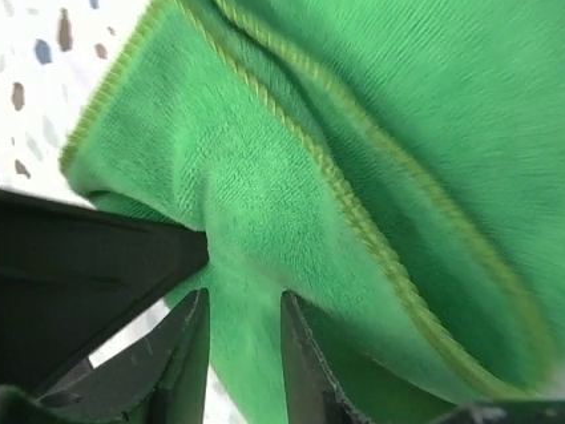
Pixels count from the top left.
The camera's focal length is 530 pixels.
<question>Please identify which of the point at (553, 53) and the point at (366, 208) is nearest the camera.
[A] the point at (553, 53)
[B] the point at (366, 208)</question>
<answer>A</answer>
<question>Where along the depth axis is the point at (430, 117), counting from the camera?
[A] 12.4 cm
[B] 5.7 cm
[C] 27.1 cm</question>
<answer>A</answer>
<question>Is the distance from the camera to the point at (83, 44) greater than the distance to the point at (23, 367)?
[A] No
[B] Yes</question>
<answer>B</answer>
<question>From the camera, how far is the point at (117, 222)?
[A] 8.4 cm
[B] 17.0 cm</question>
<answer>B</answer>
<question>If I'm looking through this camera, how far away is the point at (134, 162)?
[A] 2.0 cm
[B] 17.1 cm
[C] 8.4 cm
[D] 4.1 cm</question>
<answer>B</answer>
